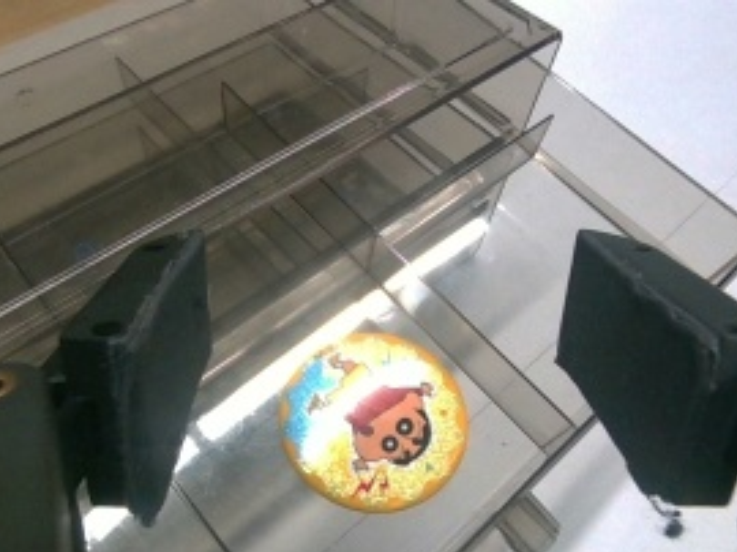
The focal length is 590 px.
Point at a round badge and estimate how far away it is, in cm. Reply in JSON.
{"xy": [375, 419], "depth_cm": 13.4}
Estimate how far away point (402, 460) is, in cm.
13.0
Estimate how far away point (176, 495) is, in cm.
19.6
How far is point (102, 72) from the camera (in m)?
0.22
